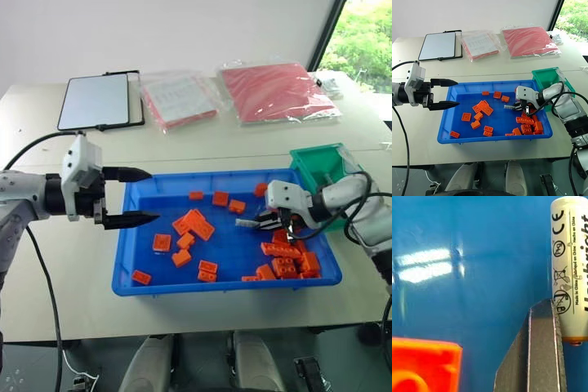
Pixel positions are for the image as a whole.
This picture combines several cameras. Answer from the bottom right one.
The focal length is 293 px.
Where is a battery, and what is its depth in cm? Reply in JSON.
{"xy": [572, 264], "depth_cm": 9.7}
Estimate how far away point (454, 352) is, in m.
0.097
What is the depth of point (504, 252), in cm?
12.3
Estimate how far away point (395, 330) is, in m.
0.113
